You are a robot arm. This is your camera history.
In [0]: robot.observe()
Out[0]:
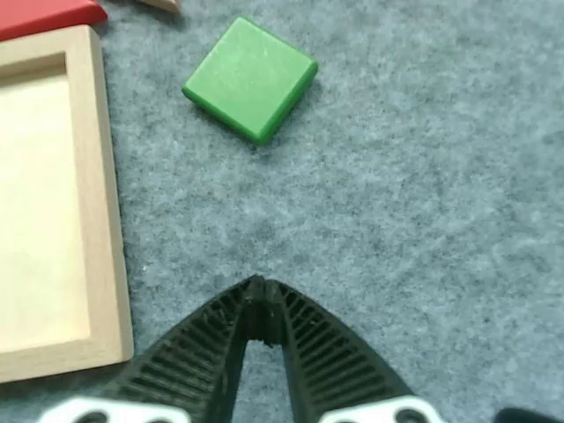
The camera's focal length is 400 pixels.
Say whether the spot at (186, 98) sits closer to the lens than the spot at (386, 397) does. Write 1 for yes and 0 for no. 0
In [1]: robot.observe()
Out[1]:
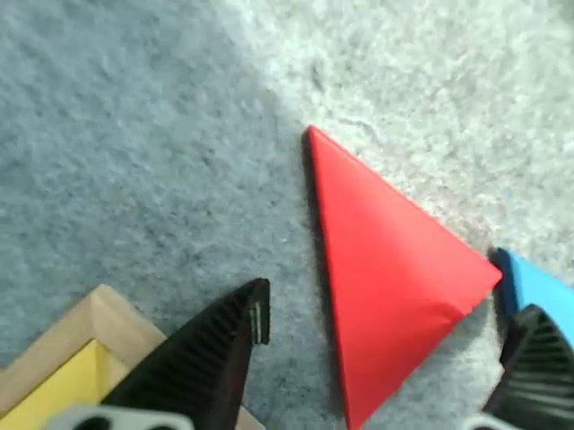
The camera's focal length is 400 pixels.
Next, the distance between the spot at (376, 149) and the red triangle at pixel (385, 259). Approximately 3.1 cm
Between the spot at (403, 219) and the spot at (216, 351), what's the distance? Approximately 6.0 cm
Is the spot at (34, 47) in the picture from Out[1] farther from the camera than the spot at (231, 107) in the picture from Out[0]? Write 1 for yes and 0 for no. 0
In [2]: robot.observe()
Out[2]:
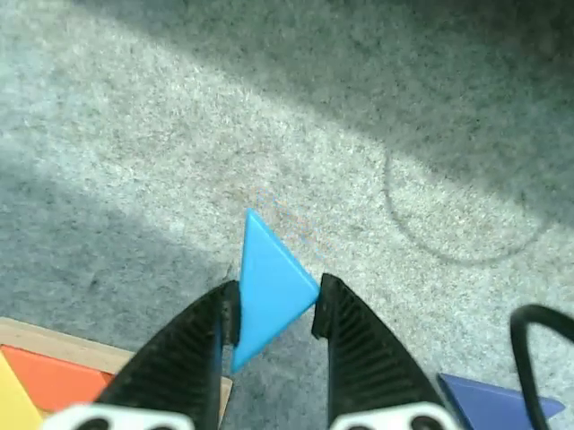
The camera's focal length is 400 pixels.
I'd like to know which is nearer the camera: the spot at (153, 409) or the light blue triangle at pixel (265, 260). The spot at (153, 409)
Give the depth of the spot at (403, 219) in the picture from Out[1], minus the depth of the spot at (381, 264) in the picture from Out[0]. -2.4 cm
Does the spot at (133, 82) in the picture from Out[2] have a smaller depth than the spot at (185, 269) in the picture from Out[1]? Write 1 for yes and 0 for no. 0
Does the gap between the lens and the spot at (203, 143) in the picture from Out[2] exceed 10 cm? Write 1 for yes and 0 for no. 1
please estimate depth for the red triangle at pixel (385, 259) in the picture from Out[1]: Approximately 11.3 cm
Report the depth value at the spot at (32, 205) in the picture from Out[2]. Approximately 20.1 cm
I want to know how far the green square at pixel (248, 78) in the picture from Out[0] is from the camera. Approximately 13.9 cm
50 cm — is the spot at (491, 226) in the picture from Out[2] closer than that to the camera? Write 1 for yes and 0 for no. 1
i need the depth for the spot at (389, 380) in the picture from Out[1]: Approximately 12.1 cm
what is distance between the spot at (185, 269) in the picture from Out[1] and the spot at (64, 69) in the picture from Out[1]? Approximately 6.3 cm
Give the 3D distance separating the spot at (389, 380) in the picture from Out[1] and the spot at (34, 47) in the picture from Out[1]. Approximately 13.3 cm
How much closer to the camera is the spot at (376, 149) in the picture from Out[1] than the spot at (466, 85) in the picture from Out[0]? 3.0 cm
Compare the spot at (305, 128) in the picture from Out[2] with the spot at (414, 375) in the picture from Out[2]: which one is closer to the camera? The spot at (414, 375) in the picture from Out[2]
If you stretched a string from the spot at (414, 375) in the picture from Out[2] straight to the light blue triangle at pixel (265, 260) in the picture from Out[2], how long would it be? Approximately 5.3 cm
